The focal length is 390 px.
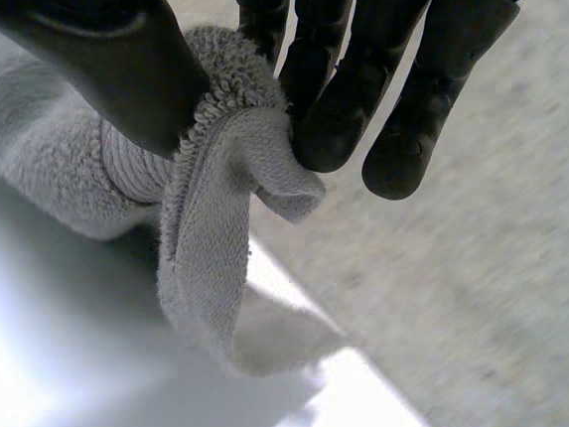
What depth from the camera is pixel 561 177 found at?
0.480 m

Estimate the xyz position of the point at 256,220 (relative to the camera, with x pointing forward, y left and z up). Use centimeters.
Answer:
(65.2, 4.7, -1.2)

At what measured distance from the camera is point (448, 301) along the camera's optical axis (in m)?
0.525

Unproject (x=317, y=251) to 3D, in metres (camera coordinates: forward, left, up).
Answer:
(0.604, -0.050, -0.058)

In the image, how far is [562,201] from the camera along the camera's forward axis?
47.8cm

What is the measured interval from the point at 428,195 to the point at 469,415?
286mm

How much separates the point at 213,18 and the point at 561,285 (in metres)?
0.686

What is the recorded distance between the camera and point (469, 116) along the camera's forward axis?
0.525 metres

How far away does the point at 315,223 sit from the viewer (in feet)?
1.993

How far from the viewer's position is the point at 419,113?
0.368 ft

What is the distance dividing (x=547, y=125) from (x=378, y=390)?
0.395 m

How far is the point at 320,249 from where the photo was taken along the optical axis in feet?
1.978

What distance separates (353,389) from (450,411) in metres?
0.147

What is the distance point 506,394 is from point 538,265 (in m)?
0.163

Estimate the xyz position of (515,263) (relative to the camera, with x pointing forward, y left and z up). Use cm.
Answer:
(49.5, -28.7, -6.2)

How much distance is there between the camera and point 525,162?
49.6 cm

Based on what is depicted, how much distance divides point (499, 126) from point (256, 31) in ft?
1.551

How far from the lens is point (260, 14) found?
134mm
